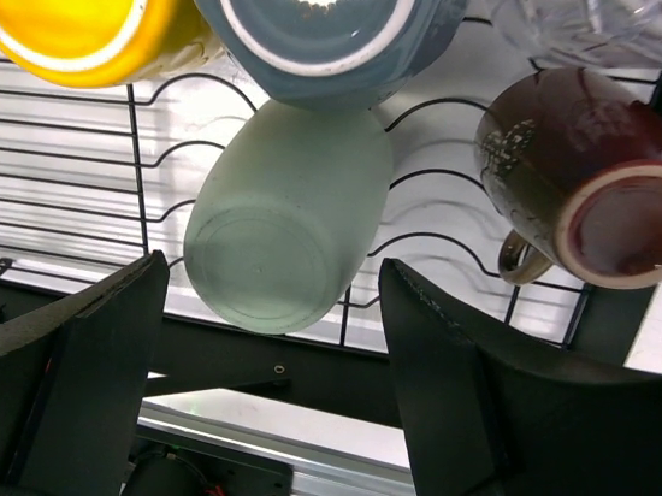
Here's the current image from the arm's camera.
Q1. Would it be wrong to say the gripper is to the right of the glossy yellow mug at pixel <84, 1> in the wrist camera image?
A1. no

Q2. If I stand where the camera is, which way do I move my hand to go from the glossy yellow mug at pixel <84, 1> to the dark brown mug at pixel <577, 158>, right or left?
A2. right

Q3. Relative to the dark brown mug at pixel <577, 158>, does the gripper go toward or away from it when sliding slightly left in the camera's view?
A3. away from

